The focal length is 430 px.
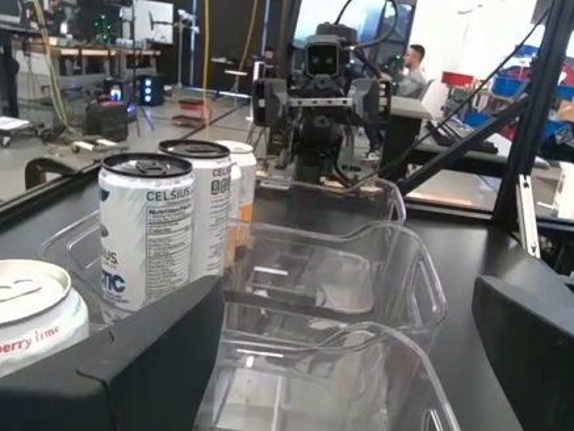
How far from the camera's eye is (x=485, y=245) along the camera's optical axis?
2.063 ft

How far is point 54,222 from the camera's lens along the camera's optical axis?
1.733ft

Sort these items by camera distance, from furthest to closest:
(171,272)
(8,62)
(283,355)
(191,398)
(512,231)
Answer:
(8,62) > (512,231) > (171,272) > (283,355) > (191,398)

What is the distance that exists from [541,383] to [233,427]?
0.228m

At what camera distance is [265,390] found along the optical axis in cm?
26.6

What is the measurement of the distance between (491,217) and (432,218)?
0.126 metres

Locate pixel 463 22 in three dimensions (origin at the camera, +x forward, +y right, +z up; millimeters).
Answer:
(3201, 1363, 1489)

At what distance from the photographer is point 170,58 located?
4.060 m

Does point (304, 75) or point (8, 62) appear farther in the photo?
point (8, 62)

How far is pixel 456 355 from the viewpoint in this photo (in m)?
0.361

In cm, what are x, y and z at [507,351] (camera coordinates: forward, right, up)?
(9.0, 4.9, -3.0)

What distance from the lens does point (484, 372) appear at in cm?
34.3

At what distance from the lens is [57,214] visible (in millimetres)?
553

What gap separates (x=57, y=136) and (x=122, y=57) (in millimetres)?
901

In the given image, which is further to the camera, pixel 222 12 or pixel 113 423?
pixel 222 12

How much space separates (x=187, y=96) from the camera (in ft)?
13.531

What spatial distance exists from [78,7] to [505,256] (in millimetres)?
3976

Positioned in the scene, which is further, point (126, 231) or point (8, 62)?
point (8, 62)

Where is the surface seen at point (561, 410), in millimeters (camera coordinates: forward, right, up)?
(73, 50, -36)

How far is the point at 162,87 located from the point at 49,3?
1046 mm

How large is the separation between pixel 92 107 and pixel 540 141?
3611 millimetres

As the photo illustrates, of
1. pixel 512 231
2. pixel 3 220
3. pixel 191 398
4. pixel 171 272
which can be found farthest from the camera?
pixel 512 231

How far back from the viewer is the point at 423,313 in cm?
28.8
